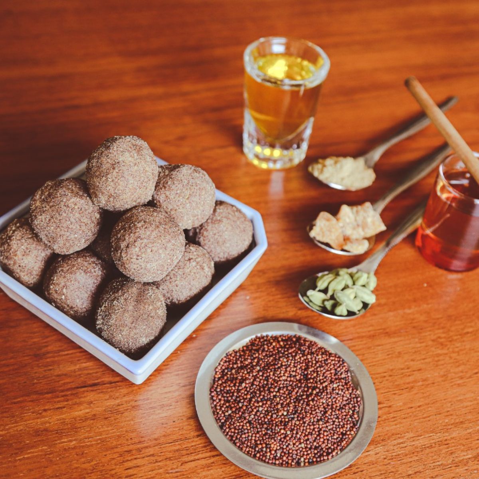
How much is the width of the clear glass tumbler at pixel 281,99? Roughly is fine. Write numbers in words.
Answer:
Forty-two millimetres.
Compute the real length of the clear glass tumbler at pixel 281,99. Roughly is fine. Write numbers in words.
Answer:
Seventy-six millimetres.
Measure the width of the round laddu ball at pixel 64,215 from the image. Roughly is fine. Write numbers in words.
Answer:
Thirty-four millimetres.
